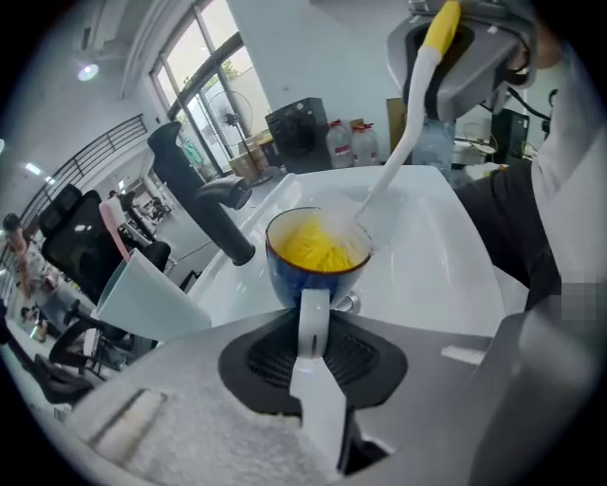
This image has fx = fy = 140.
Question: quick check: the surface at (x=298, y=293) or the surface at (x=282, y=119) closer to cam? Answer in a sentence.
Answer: Between the surface at (x=298, y=293) and the surface at (x=282, y=119), the one that comes first in depth is the surface at (x=298, y=293).

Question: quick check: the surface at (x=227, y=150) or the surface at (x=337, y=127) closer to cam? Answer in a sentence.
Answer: Between the surface at (x=227, y=150) and the surface at (x=337, y=127), the one that comes first in depth is the surface at (x=337, y=127).

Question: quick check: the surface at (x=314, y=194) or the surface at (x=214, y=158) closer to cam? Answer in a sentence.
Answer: Between the surface at (x=314, y=194) and the surface at (x=214, y=158), the one that comes first in depth is the surface at (x=314, y=194).

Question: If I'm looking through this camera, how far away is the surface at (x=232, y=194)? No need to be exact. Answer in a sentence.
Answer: Judging by eye, the surface at (x=232, y=194) is 0.1 m from the camera.

